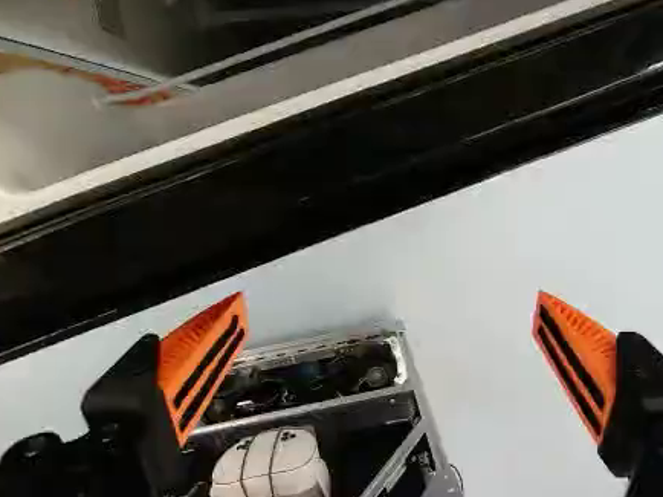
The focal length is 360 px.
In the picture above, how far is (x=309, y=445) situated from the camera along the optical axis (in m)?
0.629

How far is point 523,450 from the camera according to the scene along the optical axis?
1099 mm

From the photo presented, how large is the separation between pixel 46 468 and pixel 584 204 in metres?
1.088

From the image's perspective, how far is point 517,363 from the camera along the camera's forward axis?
39.92 inches

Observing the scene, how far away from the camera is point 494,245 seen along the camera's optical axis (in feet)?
3.009

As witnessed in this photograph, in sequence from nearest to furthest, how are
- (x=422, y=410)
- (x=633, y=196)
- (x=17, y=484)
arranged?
(x=17, y=484)
(x=422, y=410)
(x=633, y=196)

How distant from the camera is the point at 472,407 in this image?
105.5cm

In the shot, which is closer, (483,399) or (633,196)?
(633,196)

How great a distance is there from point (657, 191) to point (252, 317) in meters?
1.137

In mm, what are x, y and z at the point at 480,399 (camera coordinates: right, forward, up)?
(437, 1048, -443)

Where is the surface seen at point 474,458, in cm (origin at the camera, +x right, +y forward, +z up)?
(43.7, 110.4, -63.8)

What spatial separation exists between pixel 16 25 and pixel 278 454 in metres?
0.605

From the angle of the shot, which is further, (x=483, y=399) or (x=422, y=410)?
(x=483, y=399)

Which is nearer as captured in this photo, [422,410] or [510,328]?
[422,410]

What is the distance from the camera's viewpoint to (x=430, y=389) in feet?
3.401

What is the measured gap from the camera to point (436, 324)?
98.4 cm

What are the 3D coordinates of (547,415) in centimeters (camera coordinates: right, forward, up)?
(65.9, 106.3, -51.0)

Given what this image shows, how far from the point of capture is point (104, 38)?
10.62 inches

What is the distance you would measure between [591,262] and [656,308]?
27.6 centimetres

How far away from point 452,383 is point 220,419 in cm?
60.7

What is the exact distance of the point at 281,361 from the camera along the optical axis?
3.147 ft

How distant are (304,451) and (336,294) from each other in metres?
0.407

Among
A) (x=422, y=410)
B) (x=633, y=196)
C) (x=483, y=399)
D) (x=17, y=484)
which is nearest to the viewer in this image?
(x=17, y=484)
